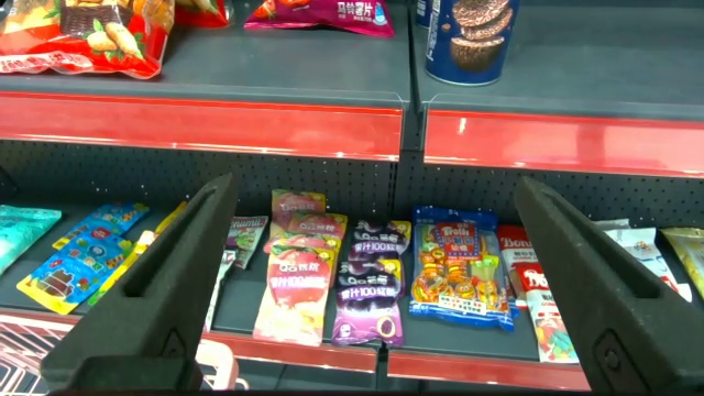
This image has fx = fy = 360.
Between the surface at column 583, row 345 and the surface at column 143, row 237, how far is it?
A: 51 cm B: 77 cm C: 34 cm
B
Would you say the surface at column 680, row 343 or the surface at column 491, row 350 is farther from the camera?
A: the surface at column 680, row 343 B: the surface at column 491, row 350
B
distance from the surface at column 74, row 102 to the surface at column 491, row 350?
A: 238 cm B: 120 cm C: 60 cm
C
